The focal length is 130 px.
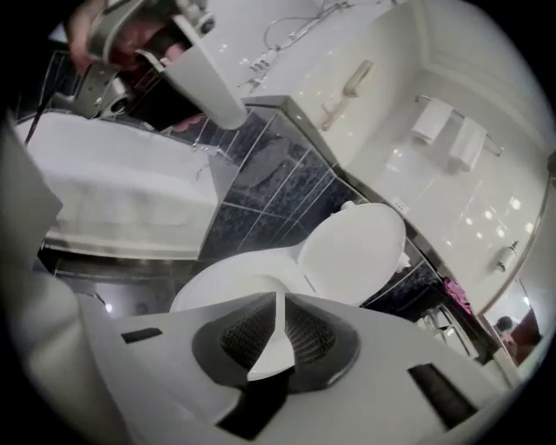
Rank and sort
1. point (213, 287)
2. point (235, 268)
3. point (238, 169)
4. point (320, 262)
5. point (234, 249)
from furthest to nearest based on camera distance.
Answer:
point (234, 249) > point (320, 262) > point (238, 169) > point (235, 268) > point (213, 287)

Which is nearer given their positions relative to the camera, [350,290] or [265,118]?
[265,118]

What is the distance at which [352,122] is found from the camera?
1.688 ft

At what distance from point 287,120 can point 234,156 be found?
0.267 meters

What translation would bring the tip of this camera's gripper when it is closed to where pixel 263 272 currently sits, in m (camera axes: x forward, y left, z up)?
(0.349, 0.049, -0.117)

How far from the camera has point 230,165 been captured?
0.528 meters

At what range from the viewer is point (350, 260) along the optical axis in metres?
0.478

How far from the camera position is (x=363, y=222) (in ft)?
1.577

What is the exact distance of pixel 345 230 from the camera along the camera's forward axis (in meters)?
0.511

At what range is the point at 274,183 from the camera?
595 millimetres

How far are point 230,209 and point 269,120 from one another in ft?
1.317

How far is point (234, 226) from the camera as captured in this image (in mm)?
667

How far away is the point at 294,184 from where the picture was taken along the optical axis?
0.664m

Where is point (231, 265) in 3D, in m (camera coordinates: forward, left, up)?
(0.359, 0.138, -0.116)

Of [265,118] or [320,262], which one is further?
[320,262]

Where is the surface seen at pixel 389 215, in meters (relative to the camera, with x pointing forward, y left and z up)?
(0.428, -0.439, 0.042)

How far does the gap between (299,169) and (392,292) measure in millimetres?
790

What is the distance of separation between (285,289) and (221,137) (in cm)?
95.8

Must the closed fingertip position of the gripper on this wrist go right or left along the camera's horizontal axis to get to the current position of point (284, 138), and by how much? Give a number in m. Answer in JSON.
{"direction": "right", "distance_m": 0.028}

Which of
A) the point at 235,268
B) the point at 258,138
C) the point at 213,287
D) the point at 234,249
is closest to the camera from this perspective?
the point at 213,287

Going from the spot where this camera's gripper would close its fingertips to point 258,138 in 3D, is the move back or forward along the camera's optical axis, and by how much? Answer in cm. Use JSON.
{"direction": "forward", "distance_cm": 30.2}

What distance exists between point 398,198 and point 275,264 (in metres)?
0.697

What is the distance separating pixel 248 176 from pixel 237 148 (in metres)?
0.150

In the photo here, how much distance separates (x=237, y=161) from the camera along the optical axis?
484 mm

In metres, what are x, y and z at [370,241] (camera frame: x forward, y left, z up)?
(0.455, -0.362, -0.062)

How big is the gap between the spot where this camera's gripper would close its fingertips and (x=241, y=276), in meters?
0.319
